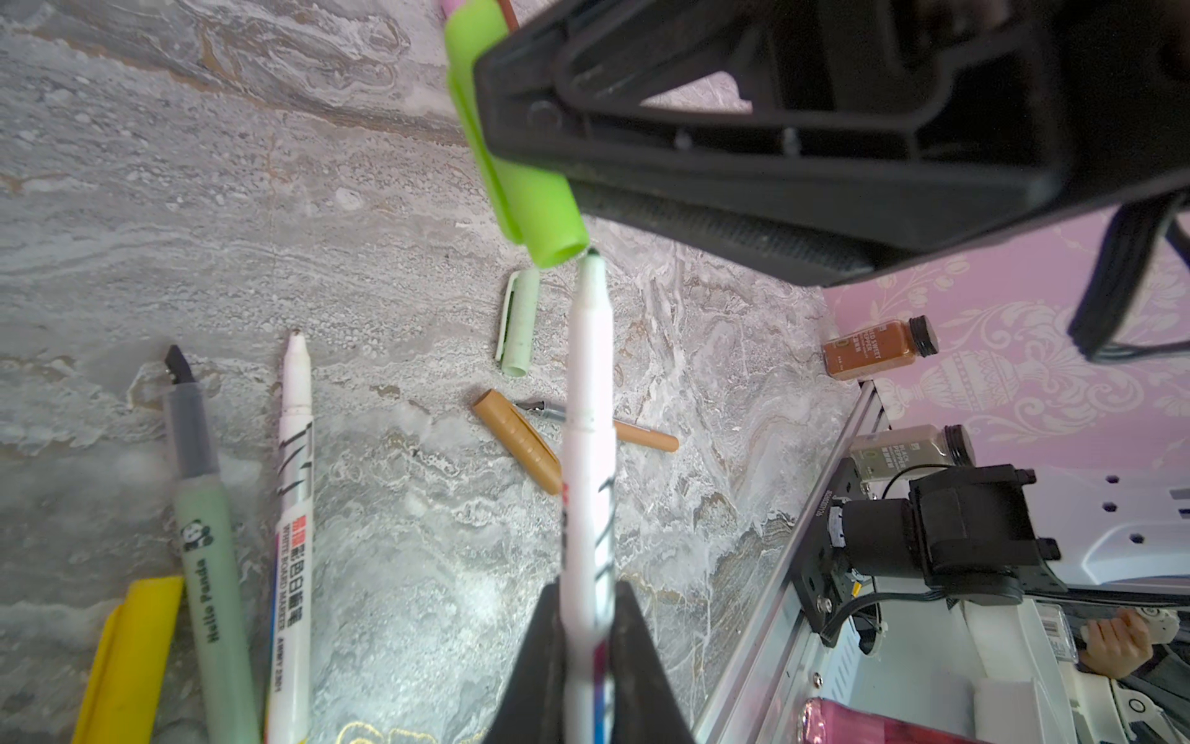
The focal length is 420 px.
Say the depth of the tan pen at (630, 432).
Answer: 25.2 cm
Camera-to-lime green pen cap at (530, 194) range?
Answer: 7.2 cm
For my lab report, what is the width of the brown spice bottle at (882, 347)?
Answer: 4.9 cm
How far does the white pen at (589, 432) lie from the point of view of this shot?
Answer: 7.5 cm
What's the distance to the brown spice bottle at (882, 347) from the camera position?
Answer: 47.8 cm
